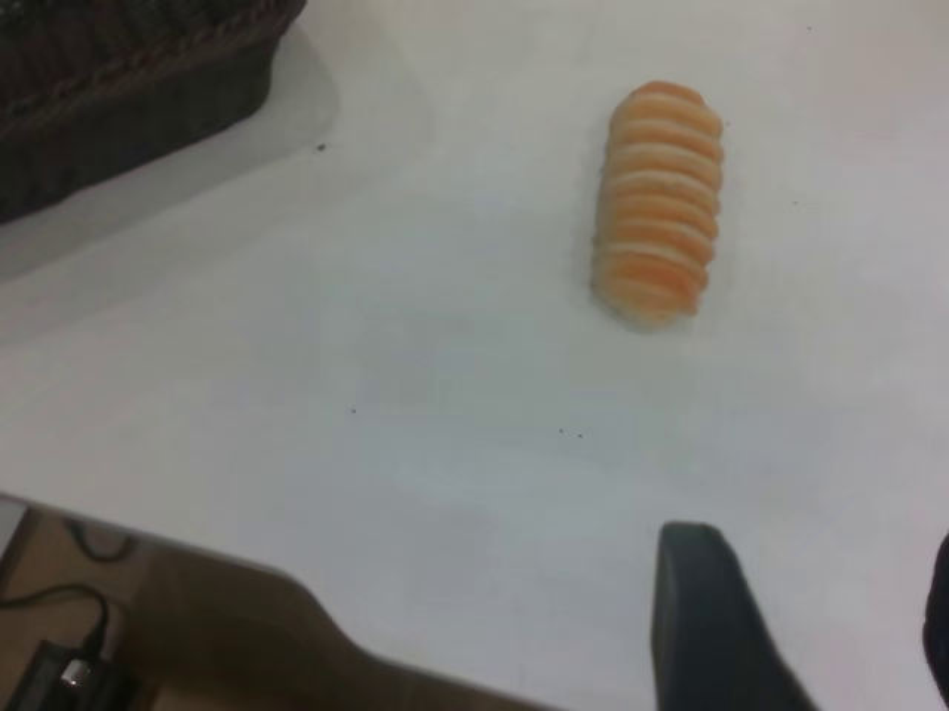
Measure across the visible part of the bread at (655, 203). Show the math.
Real size ≈ 6.2 cm
Endpoints: (599, 198), (719, 210)
Size in pixels = √((719 - 599)² + (210 - 198)²) = 121 px
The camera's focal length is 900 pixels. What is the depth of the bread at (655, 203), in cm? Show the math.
Depth = focal length × real size / size in pixels = 900 × 6.2 / 121 = 46.1 cm
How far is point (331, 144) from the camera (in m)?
0.530
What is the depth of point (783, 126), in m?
0.535
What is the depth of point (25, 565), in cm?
126.0
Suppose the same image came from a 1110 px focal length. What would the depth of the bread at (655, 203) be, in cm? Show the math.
Depth = focal length × real size / size in pixels = 1110 × 6.2 / 121 = 56.9 cm
